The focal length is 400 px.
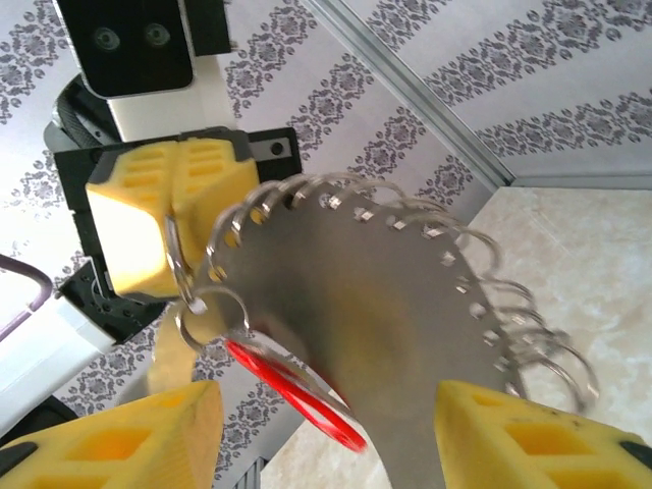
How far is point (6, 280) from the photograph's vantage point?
0.68 m

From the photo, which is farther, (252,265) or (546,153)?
(546,153)

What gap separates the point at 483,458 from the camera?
6.7 centimetres

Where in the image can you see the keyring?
(180, 267)

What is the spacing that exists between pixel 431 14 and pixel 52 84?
593 millimetres

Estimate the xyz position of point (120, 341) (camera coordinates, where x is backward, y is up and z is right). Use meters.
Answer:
(-0.277, -0.065, -0.143)

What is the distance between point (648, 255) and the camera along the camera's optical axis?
0.40 meters

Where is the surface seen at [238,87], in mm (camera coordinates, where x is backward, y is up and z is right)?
(-685, 278, -150)

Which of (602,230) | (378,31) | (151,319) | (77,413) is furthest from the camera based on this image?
(77,413)

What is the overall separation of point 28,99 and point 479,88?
2.326 feet

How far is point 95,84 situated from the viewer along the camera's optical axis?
0.15 m

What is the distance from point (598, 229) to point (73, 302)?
0.54 metres

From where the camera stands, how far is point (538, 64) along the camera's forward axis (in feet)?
1.56

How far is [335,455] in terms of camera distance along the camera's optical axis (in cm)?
59.9

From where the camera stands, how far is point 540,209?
1.951 ft

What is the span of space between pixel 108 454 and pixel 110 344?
0.23 meters

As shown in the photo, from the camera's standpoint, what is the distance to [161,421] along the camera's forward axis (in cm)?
7.1

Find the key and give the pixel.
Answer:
(295, 392)
